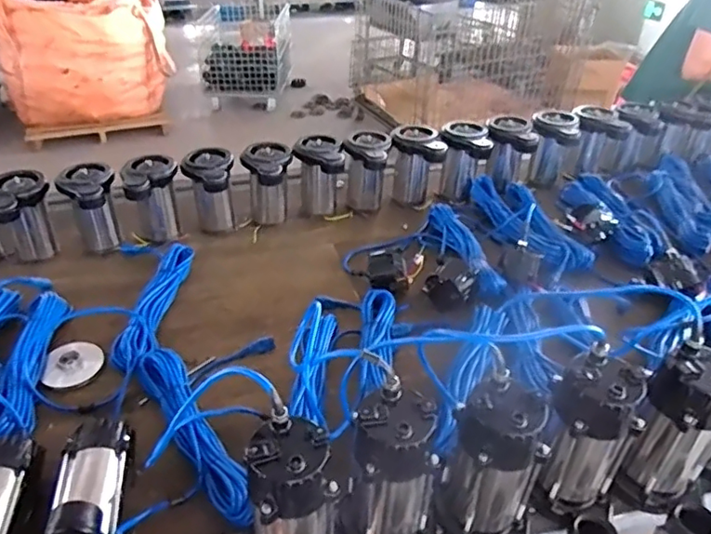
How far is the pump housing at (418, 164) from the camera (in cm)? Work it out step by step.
Endpoints: (417, 124), (418, 209)
Real span ≈ 22.3 cm
Span in pixels = sqrt((418 - 417)^2 + (209 - 124)^2) = 85 px
Focal length ≈ 560 px
Distance = focal length * real span / span in pixels = 560 * 22.3 / 85 = 146.9 cm
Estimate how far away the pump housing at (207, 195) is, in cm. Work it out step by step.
Endpoints: (208, 147), (210, 234)
Real span ≈ 21.0 cm
Span in pixels = sqrt((210 - 208)^2 + (234 - 147)^2) = 87 px
Distance = focal length * real span / span in pixels = 560 * 21.0 / 87 = 135.2 cm
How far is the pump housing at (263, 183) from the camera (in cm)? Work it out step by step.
Endpoints: (266, 141), (266, 226)
Real span ≈ 20.9 cm
Span in pixels = 226 - 141 = 85 px
Distance = focal length * real span / span in pixels = 560 * 20.9 / 85 = 137.7 cm
